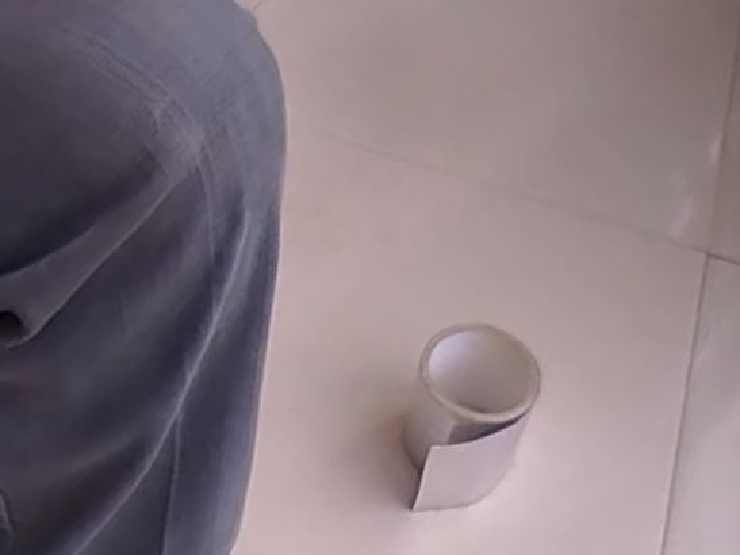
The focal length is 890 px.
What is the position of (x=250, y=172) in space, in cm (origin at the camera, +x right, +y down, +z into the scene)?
(-4.3, -3.8, 31.8)

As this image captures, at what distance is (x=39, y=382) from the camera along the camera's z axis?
0.359 meters

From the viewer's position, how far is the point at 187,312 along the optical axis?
339mm

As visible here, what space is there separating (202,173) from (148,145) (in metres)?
0.022

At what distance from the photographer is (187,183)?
29.9 centimetres

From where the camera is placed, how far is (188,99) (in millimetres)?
293

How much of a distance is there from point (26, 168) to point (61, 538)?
0.683 ft

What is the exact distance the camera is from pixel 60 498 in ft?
1.402

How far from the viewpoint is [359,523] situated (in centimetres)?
69.3

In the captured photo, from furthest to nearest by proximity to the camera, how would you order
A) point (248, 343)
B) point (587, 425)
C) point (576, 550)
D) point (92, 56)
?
point (587, 425) > point (576, 550) > point (248, 343) > point (92, 56)

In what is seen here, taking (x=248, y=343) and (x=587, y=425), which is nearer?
(x=248, y=343)

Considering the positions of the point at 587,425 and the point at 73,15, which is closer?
the point at 73,15

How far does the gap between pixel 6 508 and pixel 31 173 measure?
22.1cm

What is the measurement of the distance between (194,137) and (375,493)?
0.471m

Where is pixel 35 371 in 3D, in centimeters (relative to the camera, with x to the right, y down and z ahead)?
(-13.5, 3.8, 35.3)

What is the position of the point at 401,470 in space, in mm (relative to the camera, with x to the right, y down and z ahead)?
(25, 155, 716)

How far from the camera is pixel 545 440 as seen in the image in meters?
0.760

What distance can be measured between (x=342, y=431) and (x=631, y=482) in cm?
23.6

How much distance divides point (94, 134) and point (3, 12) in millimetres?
47

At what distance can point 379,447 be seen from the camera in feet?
2.396

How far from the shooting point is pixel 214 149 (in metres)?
0.304

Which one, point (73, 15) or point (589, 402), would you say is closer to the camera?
point (73, 15)

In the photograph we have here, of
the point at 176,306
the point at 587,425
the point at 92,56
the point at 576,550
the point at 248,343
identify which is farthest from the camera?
the point at 587,425
